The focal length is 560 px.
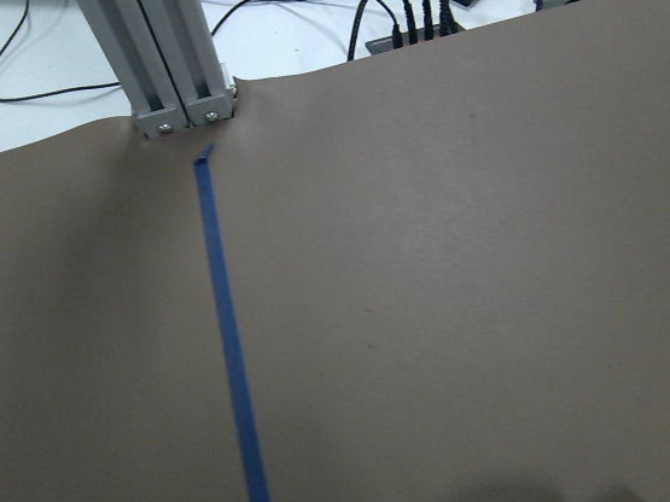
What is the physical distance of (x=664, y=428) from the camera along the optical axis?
0.277 m

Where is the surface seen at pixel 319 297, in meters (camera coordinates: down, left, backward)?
(0.027, 0.009, -0.323)

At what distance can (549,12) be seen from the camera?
421mm

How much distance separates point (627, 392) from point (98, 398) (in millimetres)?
276

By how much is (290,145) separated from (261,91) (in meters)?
0.054

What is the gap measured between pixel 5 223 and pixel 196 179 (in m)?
0.129

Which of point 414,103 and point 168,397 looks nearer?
point 168,397

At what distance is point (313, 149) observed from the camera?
374mm

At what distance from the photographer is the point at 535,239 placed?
1.087 feet

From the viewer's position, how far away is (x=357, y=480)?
275 mm

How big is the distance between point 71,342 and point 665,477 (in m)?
0.315

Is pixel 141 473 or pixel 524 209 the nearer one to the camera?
pixel 141 473

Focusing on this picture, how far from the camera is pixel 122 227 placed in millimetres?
354

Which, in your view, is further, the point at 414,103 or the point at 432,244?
the point at 414,103

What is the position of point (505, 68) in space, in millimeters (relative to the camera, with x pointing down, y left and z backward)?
(-130, -121, -398)

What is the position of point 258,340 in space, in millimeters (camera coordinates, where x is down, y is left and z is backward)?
(50, 43, -312)

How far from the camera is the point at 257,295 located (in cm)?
32.6

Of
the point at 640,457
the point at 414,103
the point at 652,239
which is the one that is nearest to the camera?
the point at 640,457

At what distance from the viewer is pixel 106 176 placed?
37.4 centimetres

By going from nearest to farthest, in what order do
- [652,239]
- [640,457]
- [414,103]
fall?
[640,457] < [652,239] < [414,103]

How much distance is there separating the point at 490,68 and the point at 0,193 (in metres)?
0.353

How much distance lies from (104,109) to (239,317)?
34.3 centimetres

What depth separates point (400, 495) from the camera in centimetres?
27.1
